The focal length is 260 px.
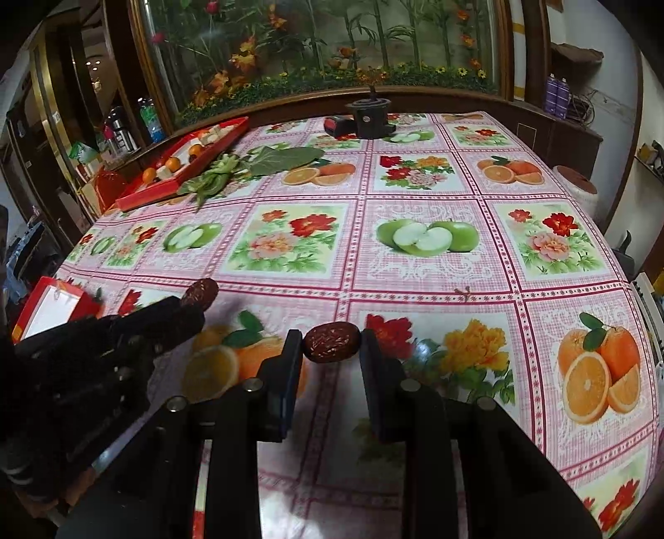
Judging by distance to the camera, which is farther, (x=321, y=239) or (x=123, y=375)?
(x=321, y=239)

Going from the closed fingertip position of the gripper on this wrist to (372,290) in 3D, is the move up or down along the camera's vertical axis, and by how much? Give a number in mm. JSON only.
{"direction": "up", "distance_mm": 26}

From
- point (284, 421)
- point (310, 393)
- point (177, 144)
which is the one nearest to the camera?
point (284, 421)

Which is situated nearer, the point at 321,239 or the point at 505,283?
the point at 505,283

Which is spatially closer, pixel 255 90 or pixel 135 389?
pixel 135 389

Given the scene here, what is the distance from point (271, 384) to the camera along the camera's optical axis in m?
0.079

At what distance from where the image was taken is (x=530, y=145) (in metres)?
0.702

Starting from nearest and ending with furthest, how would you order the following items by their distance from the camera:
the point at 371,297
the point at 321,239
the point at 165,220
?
the point at 371,297 → the point at 321,239 → the point at 165,220

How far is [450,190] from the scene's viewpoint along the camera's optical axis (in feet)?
0.662

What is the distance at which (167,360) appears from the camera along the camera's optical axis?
0.131m

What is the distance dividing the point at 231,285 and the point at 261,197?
111mm

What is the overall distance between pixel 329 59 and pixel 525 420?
1.145 metres

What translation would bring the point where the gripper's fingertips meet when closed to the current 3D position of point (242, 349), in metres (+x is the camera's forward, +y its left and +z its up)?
(0.003, 0.049, -0.006)

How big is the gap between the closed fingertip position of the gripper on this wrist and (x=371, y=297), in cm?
3.5

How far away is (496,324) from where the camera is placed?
11.4cm

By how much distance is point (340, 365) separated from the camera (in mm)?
119

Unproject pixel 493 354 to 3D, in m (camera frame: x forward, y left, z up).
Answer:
(0.104, -0.082, -0.040)

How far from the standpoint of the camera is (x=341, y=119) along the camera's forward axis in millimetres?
328

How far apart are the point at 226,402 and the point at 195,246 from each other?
0.176 metres

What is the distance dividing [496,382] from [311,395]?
8.9 centimetres

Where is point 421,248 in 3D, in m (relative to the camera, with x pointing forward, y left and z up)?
(0.161, -0.061, 0.016)

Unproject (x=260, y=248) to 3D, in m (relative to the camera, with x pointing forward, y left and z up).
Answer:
(0.187, 0.051, 0.019)

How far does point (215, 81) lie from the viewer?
2.603ft

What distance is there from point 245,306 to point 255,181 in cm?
17.6

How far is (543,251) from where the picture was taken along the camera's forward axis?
13.2 centimetres

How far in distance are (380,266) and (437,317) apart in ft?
0.160

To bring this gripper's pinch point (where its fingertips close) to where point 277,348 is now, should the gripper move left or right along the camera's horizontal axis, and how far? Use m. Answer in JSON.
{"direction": "left", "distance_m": 0.029}
